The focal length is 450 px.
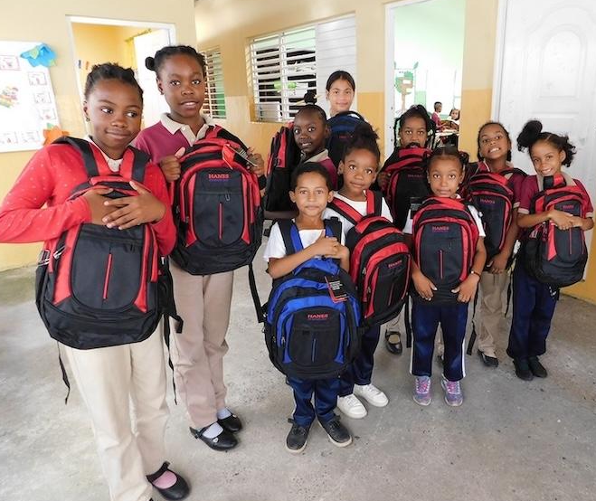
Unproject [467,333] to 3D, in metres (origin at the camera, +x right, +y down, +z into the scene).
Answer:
(1.04, 0.51, 2.76)

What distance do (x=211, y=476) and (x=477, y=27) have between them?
139 inches

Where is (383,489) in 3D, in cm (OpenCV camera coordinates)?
(31, 88, 165)

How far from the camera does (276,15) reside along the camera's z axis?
19.3ft

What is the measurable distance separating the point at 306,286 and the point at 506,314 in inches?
77.9

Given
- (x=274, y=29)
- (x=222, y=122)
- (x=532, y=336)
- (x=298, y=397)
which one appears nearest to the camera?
(x=298, y=397)

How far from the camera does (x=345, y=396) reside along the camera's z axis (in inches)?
81.9

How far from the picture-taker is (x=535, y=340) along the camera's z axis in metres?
2.28

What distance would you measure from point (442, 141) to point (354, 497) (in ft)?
15.5

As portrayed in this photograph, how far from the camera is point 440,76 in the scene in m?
8.74

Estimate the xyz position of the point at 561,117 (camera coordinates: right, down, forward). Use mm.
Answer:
(1786, -905, 3060)

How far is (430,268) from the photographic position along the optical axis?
187 centimetres

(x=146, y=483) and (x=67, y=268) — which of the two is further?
(x=146, y=483)

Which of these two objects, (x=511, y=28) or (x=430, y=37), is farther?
(x=430, y=37)

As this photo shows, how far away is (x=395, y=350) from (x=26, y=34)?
13.3 feet

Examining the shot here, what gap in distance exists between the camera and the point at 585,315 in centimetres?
293

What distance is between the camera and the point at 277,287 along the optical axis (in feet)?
5.46

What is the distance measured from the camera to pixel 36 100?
13.5 ft

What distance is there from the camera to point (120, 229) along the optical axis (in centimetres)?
120

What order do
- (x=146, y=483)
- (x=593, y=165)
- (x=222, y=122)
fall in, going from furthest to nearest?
(x=222, y=122), (x=593, y=165), (x=146, y=483)

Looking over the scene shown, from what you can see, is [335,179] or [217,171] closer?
[217,171]

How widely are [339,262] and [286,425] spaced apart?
835mm

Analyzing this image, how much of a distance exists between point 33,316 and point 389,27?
396 centimetres
